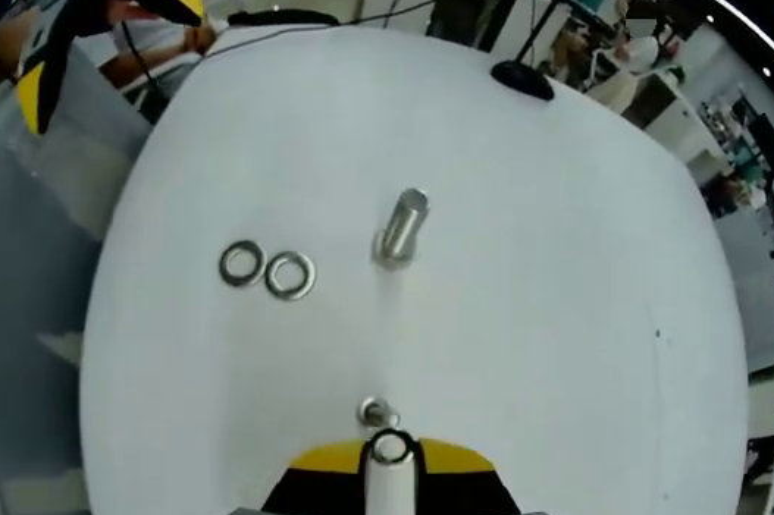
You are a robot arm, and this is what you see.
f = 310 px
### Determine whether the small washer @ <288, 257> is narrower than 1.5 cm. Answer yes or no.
No.

